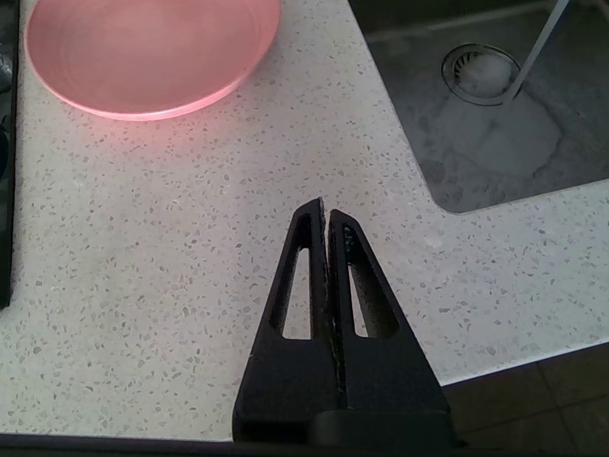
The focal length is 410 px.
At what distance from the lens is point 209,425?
230 mm

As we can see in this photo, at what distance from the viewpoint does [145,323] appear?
0.824 ft

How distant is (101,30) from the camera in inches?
13.65

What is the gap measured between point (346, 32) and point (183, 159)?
17.7cm

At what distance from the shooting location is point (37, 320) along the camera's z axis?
0.251m

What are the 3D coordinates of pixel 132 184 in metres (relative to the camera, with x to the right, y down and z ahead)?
(-0.122, -0.031, 0.287)

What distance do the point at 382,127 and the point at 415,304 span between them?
13.3 centimetres

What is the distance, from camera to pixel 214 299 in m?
0.258

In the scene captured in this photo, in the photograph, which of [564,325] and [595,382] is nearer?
[564,325]

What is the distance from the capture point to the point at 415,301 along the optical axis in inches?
10.27

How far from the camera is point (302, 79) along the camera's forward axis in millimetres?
328

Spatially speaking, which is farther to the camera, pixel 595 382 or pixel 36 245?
pixel 595 382

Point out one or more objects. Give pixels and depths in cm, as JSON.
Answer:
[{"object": "plate", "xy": [148, 50], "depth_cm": 34.2}]

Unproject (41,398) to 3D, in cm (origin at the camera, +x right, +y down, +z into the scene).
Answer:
(-15.6, 10.1, 23.3)

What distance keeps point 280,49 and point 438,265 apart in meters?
0.213

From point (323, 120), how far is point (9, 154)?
23.8cm

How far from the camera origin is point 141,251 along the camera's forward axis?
0.881 ft
